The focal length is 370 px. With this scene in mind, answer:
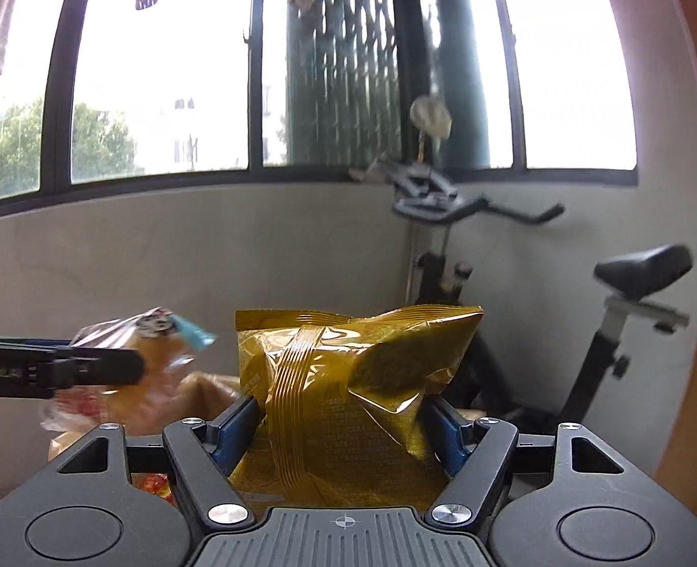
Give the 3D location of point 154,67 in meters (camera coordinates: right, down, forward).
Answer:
(-0.691, -0.798, 1.098)

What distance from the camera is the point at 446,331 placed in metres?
0.127

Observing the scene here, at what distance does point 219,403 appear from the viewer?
14.40 inches

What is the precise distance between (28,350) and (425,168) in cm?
124.5

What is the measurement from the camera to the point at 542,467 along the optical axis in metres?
0.077

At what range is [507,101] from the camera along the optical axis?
1.265 m

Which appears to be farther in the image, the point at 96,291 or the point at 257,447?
the point at 96,291

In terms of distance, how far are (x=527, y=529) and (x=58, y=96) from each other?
5.005ft

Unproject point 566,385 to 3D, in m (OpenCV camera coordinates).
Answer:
(0.676, 0.301, 1.018)

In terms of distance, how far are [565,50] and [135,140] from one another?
4.993 feet

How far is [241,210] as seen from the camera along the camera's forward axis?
118.3 centimetres

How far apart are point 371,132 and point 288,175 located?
51.3 centimetres

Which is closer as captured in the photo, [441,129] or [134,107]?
[134,107]

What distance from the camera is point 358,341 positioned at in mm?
123

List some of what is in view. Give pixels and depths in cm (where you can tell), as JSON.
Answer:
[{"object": "windows", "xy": [165, 75]}, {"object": "yellow snack bag", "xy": [354, 395], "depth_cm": 11.2}]

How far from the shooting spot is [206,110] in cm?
122.9

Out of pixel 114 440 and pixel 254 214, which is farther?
pixel 254 214

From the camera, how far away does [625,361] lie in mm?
657
